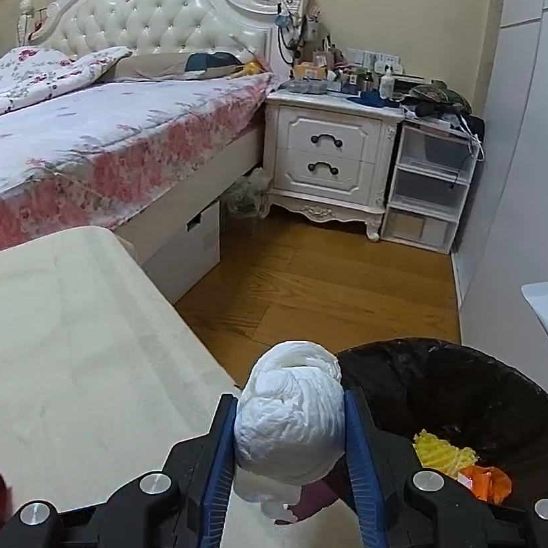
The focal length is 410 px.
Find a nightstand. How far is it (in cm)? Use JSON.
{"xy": [326, 159], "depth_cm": 152.6}
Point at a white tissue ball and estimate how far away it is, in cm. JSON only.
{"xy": [290, 408], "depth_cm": 9.8}
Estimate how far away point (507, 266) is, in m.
0.924
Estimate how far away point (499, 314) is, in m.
0.917
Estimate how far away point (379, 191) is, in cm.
156.1
